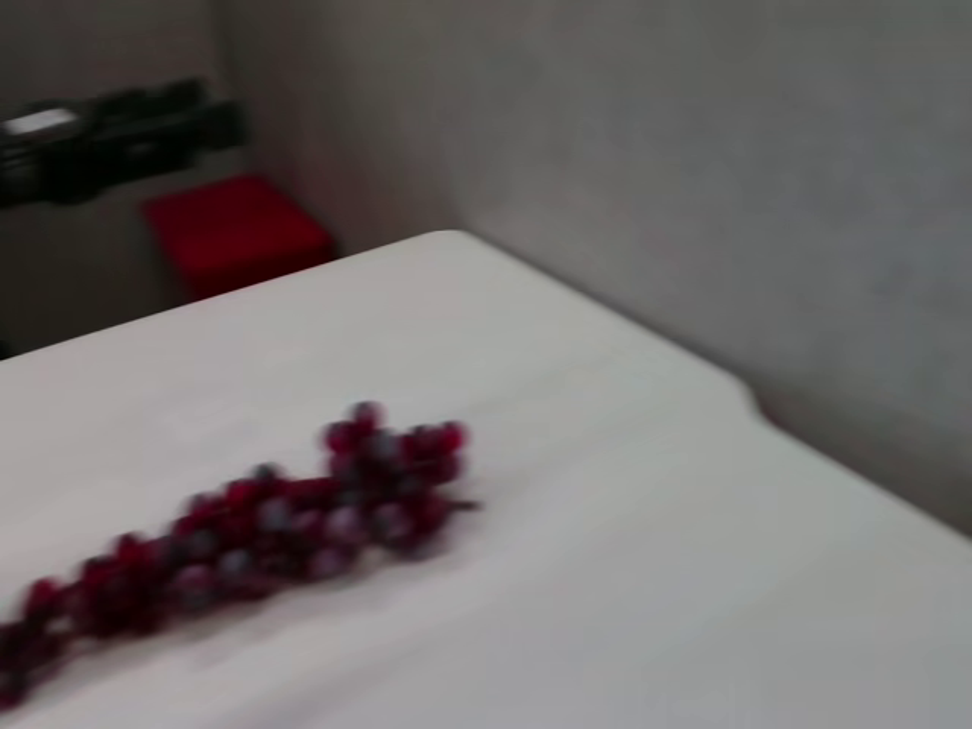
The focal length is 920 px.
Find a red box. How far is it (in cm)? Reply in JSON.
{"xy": [234, 228], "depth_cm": 124.8}
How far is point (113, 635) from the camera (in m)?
0.463
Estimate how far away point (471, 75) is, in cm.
78.1
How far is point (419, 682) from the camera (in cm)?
42.1
